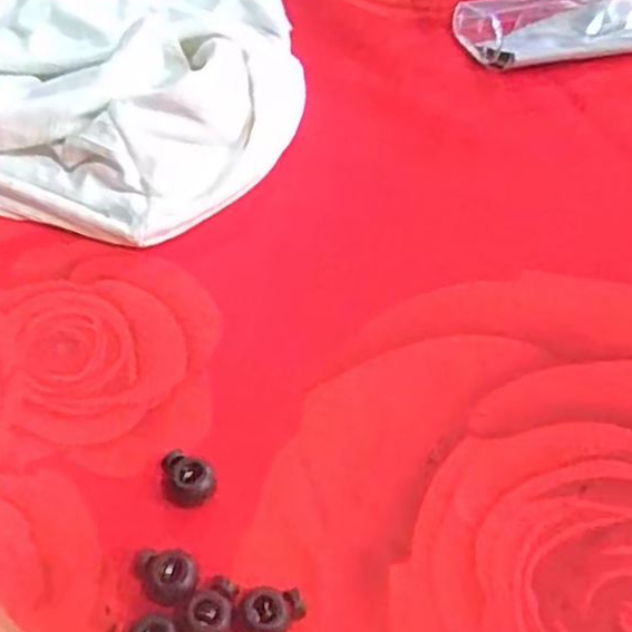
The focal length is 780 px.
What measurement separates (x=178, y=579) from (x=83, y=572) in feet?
0.110

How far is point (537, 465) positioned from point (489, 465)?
0.016 metres

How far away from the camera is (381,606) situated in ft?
0.780

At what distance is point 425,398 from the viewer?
11.13 inches

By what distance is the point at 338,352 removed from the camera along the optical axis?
294mm

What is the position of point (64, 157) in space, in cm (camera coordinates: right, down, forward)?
(-10.5, -6.6, 32.0)

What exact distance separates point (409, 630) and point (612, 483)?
86 mm

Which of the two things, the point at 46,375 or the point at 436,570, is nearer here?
the point at 436,570

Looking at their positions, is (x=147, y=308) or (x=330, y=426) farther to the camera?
(x=147, y=308)

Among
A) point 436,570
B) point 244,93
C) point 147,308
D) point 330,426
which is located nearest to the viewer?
point 436,570

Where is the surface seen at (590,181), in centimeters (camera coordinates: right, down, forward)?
(12.3, -6.0, 35.3)

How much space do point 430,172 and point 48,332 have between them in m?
0.180

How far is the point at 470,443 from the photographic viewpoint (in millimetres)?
272

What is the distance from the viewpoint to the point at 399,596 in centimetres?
24.0

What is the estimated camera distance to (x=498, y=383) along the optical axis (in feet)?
0.943

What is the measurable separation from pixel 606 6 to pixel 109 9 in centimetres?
26.0

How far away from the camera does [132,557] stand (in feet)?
0.799

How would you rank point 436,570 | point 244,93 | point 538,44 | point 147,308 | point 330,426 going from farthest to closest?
point 538,44, point 244,93, point 147,308, point 330,426, point 436,570

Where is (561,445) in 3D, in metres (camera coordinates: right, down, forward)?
(0.084, 0.044, 0.272)

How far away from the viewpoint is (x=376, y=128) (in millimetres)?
374

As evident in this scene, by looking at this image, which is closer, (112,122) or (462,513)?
(462,513)

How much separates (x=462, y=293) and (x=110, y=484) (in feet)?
0.496

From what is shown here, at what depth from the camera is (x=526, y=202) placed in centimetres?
34.2
